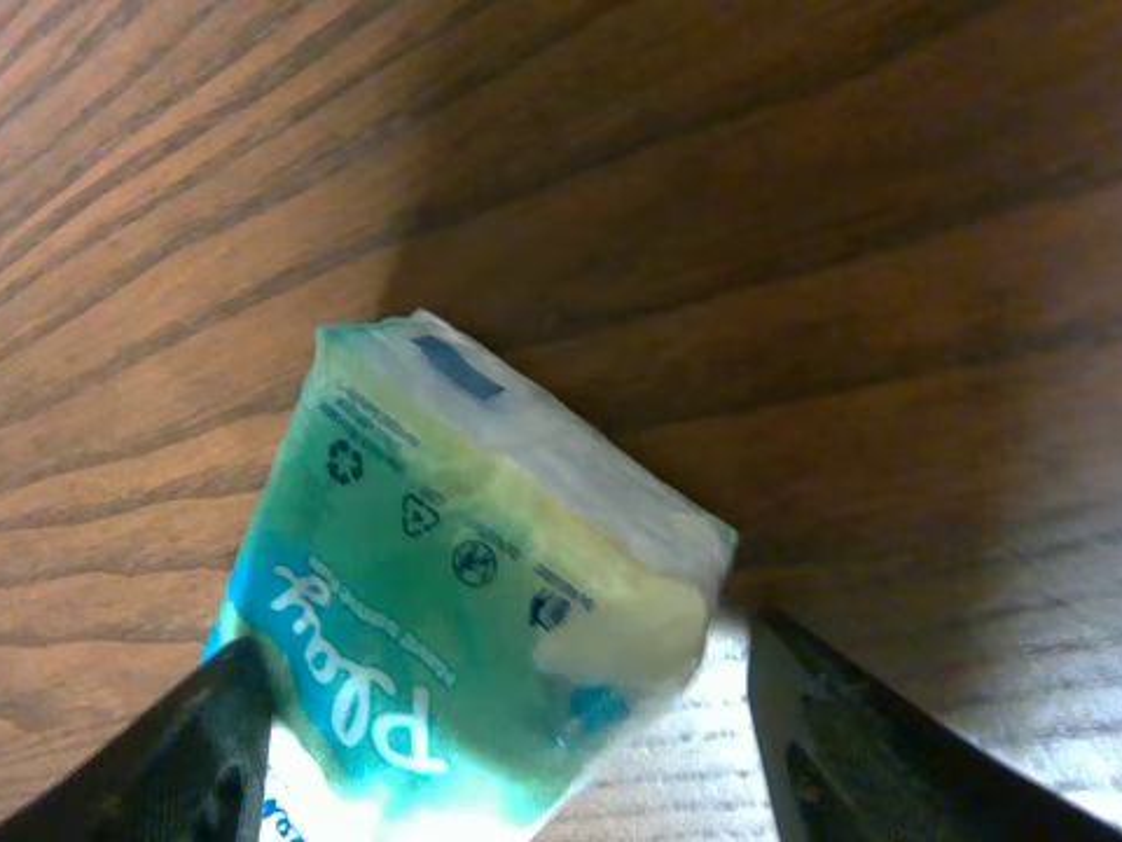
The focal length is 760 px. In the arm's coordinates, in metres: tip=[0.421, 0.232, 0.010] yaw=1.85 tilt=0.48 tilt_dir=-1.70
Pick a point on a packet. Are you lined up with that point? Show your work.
Packet: at (478, 576)
Spot straight below the gripper: (487, 696)
Offset right in the image: about 0.006 m
Offset up in the image: about 0.023 m
Image right, in the arm's axes = (cos(yaw), sin(yaw)) = (cos(1.85), sin(1.85)) = (-0.276, 0.961)
Image up, in the arm's axes = (-sin(yaw), cos(yaw)) = (-0.961, -0.276)
Move = offset right * image right + offset up * image up = 0.006 * (-0.276, 0.961) + 0.023 * (-0.961, -0.276) = (-0.024, -0.001) m
Target = tip + move = (0.421, 0.232) + (-0.024, -0.001) = (0.397, 0.231) m
Length of the move = sqrt((-0.024)^2 + (-0.001)^2) = 0.024 m
Lined up (within 0.02 m)? 0.024 >= 0.02, so no
